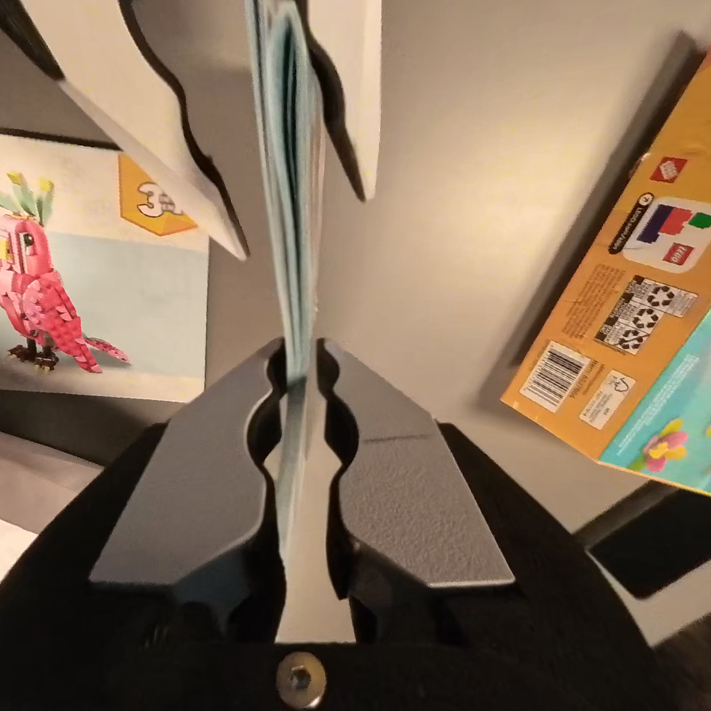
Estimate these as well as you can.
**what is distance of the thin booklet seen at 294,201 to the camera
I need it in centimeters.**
about 10.1 centimeters

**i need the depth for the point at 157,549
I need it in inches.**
about 2.5 inches

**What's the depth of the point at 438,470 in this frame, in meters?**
about 0.085 meters

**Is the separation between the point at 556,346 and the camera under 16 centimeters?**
no

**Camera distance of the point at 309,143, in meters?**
about 0.104 meters

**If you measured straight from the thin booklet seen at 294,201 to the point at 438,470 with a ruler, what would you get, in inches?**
about 2.6 inches

